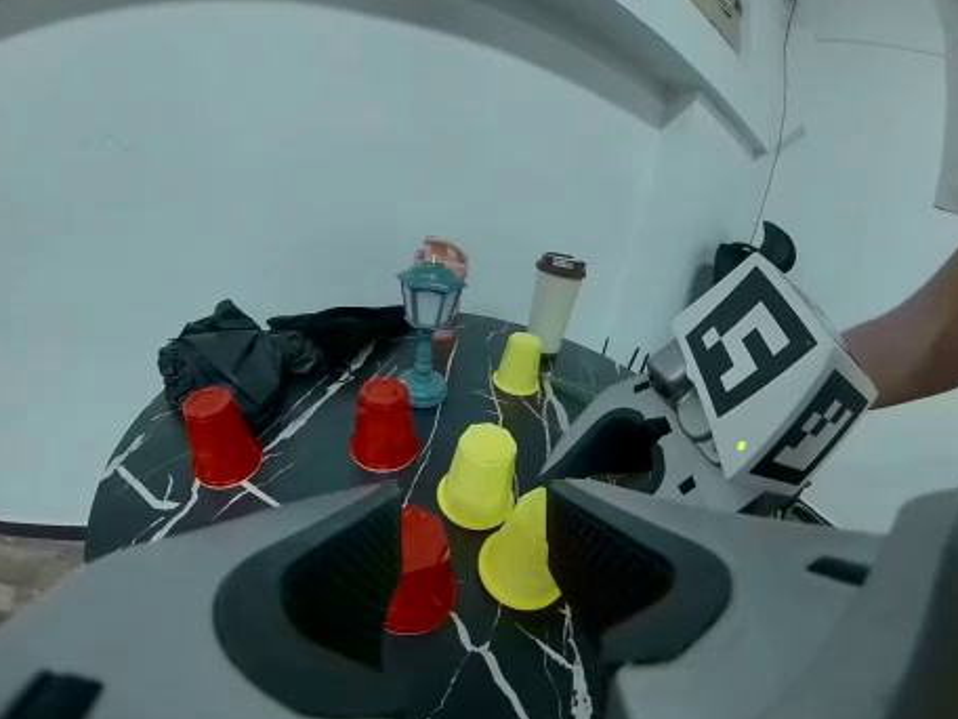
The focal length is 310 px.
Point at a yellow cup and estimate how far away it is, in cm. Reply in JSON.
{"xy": [475, 499], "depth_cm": 25.2}
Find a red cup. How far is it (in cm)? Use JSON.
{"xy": [227, 455], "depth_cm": 24.3}
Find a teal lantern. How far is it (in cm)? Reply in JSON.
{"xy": [429, 286], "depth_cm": 34.6}
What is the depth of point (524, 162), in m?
0.710
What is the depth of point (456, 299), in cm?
38.3
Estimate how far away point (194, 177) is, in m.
0.426
